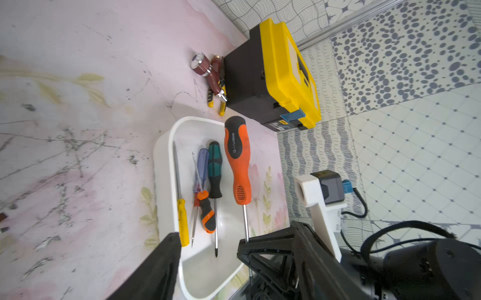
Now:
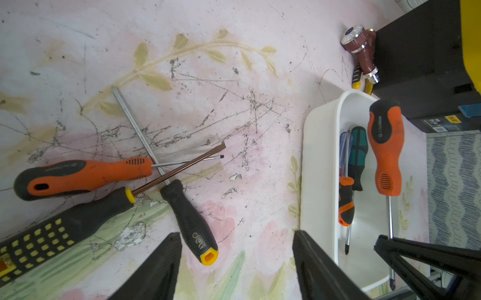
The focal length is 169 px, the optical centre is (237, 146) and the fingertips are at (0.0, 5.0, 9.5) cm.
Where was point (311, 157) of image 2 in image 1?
[161, 186]
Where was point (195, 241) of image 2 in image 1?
out of view
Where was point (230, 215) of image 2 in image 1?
[42, 295]
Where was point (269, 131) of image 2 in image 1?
[103, 169]
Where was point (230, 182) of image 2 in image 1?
[38, 252]
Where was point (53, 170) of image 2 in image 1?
out of view
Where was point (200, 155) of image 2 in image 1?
out of view
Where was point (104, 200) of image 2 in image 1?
out of view
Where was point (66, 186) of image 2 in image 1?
out of view
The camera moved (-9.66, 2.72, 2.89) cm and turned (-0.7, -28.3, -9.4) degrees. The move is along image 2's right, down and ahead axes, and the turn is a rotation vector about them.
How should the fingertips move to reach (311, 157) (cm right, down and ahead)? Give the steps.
In image 1: (161, 186)
Lens distortion: small
Without the rotation = (161, 186) rotated by (0.7, 28.3, 9.4) degrees = (244, 175)
Parallax in x = 244 - 311 = -67 px
Pixels from centre = 244 - 237 = 7 px
Depth = (focal length * move right - pixels from centre * move ahead) / parallax = (169 * (-9.66) - 7 * 2.89) / (-67) = (-1632.54 - 20.23) / (-67) = -1652.77 / (-67) = 24.7 cm
Right of the camera = (x - centre x) * depth / focal length = (311 - 237) * 24.7 / 169 = 10.8 cm
Down from the camera = (y - centre y) * depth / focal length = (157 - 146) * 24.7 / 169 = 1.6 cm
From the fingertips = (right, down, depth) - fingertips = (10.8, 1.6, 24.7) - (0.0, 5.0, 9.5) = (10.8, -3.4, 15.2) cm
Between the fingers? no
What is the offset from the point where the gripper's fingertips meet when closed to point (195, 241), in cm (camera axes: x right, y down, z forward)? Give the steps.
In image 1: out of view, so can't triangulate
Depth ≈ 16.2 cm
Right of the camera ≈ -4.0 cm
Down from the camera ≈ 8.6 cm
From the fingertips = (right, down, depth) - fingertips = (-4.0, 8.6, 16.2) - (0.0, 5.0, 9.5) = (-4.0, 3.6, 6.7) cm
Between the fingers? no
